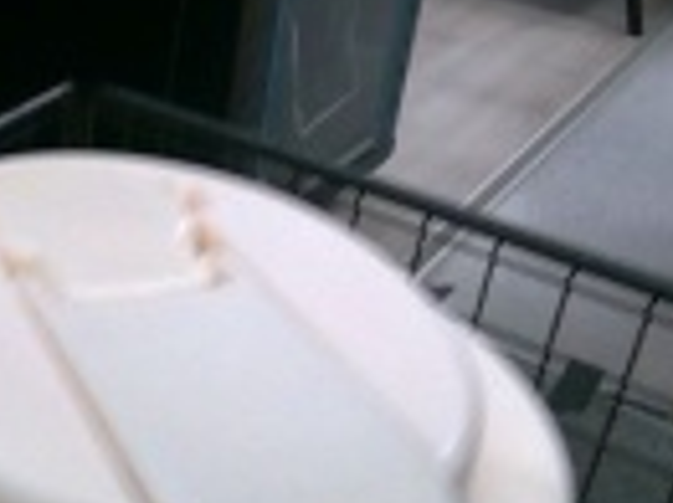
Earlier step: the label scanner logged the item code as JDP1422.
Q: please estimate depth for pixel (125,485)
[feet] Answer in JSON.
A: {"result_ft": 0.3}
Q: What's nearer the camera in this picture, the cream-white cap near (141,438) or pixel (583,48)? Answer in JSON.
A: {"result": "cream-white cap near (141,438)"}
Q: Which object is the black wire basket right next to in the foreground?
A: The black wire basket is right next to a round white plastic object.
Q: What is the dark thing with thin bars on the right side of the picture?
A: A black wire basket or rack
Q: how about pixel (624,130), is it farther than 6 ft from the camera
Answer in JSON.
A: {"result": true}
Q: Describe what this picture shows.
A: A blurry close-up of a rounded white plastic object with brownish marks, with a dark wire rack or basket, a dark panel and grey surfaces behind it.
Q: Distance of pixel (208,28) from the lens? [feet] Answer in JSON.
A: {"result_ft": 4.4}
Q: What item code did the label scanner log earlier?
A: JDP1422
